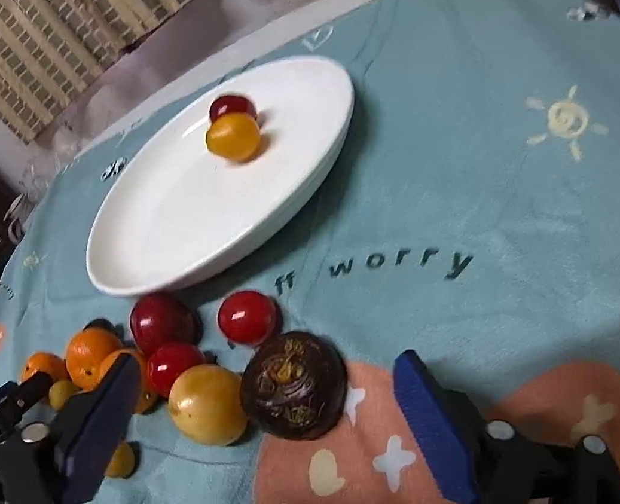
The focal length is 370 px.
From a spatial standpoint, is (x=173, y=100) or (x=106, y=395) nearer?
(x=106, y=395)

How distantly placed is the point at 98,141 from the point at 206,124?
45.3cm

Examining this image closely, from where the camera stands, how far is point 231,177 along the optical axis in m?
0.28

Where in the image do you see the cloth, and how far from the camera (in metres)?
[543, 202], 0.133 metres

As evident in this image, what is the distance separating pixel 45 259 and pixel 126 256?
258 mm

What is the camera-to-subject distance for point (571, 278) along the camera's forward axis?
11.2 centimetres

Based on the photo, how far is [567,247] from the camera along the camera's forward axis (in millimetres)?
118

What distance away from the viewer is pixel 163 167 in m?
0.35

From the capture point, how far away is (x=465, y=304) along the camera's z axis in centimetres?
13.6

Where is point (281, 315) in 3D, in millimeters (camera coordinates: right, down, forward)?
(-14, 32, 182)

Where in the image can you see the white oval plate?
[167,227]

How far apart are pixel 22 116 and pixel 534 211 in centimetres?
152.6

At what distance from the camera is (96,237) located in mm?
291

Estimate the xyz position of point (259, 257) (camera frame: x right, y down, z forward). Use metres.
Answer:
(-0.030, 0.003, 0.216)

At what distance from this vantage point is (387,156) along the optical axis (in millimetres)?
208

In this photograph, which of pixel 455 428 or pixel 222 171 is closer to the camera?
pixel 455 428

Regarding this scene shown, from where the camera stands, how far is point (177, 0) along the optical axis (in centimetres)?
74.3

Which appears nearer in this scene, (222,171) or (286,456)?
(286,456)

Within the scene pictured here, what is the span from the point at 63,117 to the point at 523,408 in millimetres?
1513
